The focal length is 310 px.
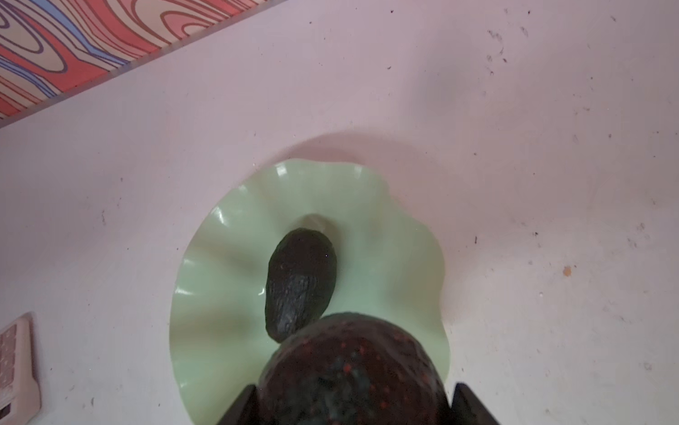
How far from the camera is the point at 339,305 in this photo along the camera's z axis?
0.277 meters

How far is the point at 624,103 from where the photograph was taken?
0.256 meters

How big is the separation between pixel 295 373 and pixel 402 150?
0.261 m

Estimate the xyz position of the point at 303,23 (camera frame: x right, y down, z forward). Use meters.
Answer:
(-0.044, -0.219, 0.391)

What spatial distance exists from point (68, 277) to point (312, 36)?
1.355 ft

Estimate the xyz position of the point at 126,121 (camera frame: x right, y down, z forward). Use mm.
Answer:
(-292, -117, 440)

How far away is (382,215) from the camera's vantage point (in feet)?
0.797

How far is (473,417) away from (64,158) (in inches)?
23.16

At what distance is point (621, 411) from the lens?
202 mm

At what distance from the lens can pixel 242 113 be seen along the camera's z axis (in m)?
0.381

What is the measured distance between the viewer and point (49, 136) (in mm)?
482

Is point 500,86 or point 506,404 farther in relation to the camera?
point 500,86

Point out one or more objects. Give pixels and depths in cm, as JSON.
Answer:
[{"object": "held avocado", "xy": [351, 404], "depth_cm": 6.6}]

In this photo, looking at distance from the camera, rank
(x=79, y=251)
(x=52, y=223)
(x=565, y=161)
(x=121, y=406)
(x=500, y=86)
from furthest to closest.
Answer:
(x=52, y=223)
(x=79, y=251)
(x=121, y=406)
(x=500, y=86)
(x=565, y=161)

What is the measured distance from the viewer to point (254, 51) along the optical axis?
0.403 meters

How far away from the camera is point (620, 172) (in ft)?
0.796

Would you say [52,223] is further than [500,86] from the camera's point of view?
Yes

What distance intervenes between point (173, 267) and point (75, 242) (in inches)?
6.38
